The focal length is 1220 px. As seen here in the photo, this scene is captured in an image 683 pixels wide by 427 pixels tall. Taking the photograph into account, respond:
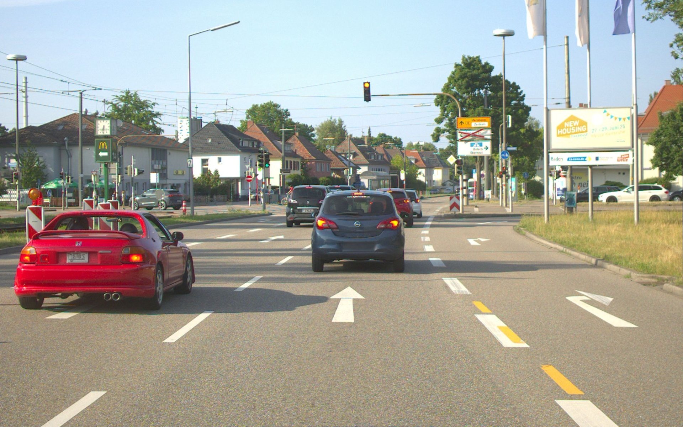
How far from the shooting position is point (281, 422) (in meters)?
7.87

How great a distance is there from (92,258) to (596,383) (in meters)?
6.62

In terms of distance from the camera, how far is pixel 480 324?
45.0 ft

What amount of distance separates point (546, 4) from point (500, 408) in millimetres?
38134

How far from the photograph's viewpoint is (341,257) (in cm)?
2148

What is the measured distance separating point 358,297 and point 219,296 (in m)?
1.91

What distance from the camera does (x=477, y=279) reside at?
20.4 metres

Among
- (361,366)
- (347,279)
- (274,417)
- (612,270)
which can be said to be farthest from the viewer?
(612,270)

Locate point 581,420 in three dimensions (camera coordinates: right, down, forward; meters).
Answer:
(1.58, 1.37, 7.97)

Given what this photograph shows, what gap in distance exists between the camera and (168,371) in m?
9.94

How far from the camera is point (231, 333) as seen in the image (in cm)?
1258

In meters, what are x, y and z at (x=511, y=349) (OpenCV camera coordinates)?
(1.63, 1.33, 11.56)

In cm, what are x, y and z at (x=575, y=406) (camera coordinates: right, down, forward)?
(165, 137, 853)

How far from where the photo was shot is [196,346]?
11528 mm

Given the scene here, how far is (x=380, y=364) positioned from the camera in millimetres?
10472

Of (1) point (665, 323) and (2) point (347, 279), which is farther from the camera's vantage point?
(2) point (347, 279)

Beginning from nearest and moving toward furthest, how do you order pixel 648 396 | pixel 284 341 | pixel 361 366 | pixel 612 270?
pixel 648 396, pixel 361 366, pixel 284 341, pixel 612 270

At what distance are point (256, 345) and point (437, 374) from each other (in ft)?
7.89

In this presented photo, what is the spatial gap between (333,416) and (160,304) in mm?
6569

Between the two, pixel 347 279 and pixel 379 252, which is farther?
pixel 379 252

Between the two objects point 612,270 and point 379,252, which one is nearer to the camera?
point 379,252

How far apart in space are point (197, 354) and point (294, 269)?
1119 centimetres

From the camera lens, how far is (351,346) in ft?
37.9
